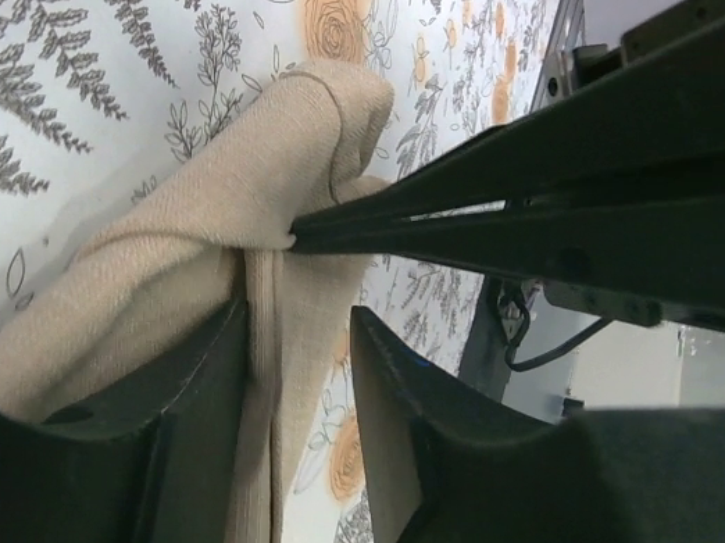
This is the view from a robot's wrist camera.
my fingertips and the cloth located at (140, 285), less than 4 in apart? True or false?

true

